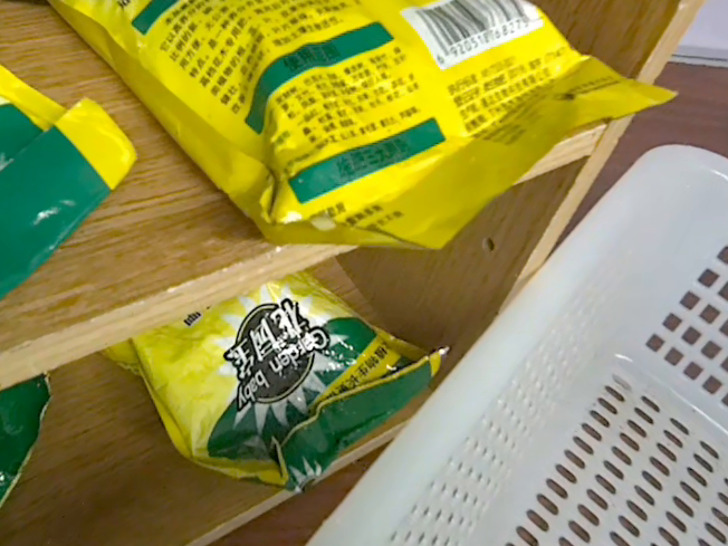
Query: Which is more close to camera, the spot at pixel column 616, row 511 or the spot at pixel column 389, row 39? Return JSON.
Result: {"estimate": "spot at pixel column 389, row 39"}
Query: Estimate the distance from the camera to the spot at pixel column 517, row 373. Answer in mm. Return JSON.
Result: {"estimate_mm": 263}
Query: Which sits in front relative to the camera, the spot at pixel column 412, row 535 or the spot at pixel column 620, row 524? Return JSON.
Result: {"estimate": "spot at pixel column 412, row 535"}
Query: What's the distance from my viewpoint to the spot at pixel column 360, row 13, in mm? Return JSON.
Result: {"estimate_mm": 171}
